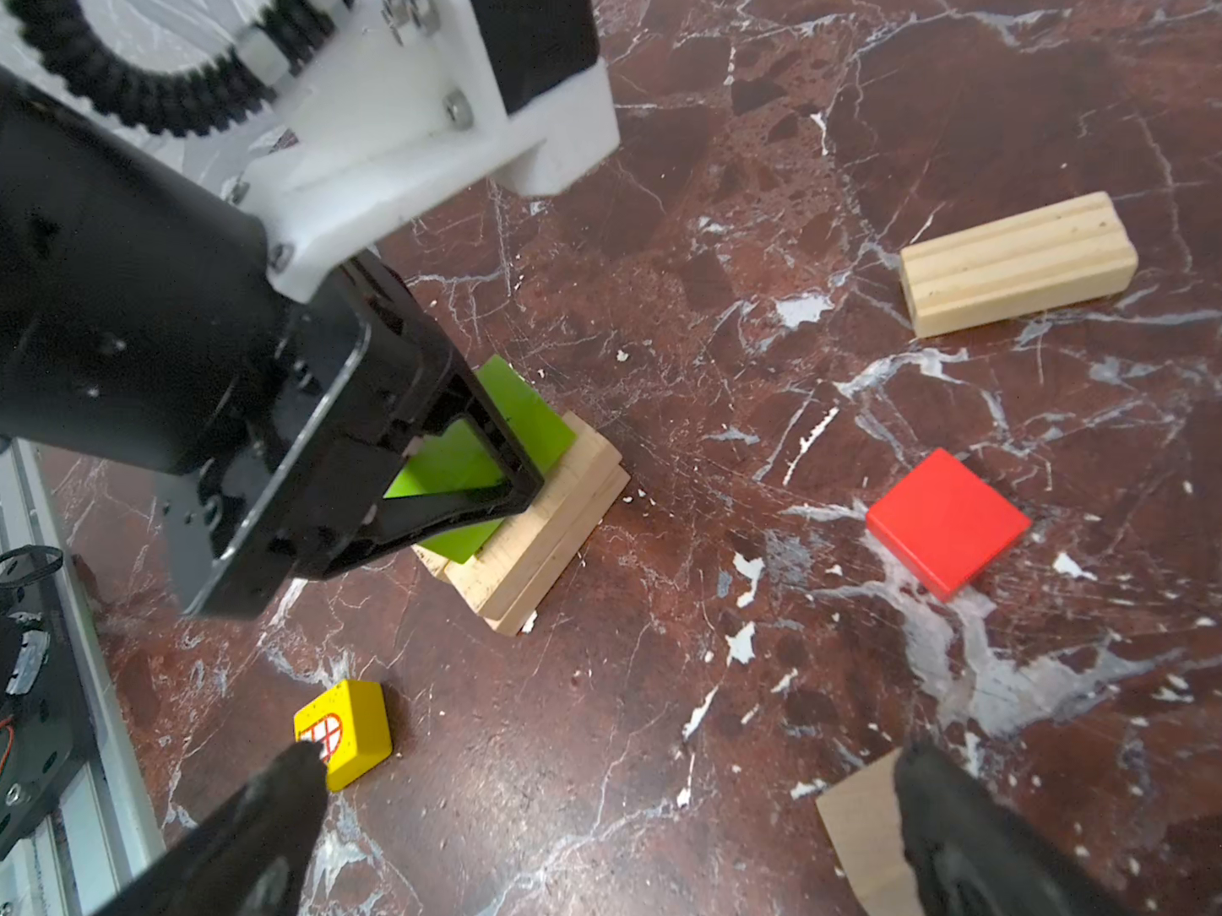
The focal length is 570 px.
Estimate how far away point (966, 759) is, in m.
0.15
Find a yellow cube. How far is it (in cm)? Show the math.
Location: (341, 722)
Endpoints: (324, 691), (373, 767)
Size in pixels = √((373 − 324)² + (767 − 691)²) = 90 px
Real size ≈ 3.4 cm
Distance from the camera = focal length × real size / size in pixels = 570 × 3.4 / 90 = 21.5 cm
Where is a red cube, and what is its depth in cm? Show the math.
Location: (943, 521)
Endpoints: (904, 563), (984, 483)
Size in pixels = √((984 − 904)² + (563 − 483)²) = 113 px
Real size ≈ 3.2 cm
Distance from the camera = focal length × real size / size in pixels = 570 × 3.2 / 113 = 16.1 cm
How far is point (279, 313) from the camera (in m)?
0.12
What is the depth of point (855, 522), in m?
0.19
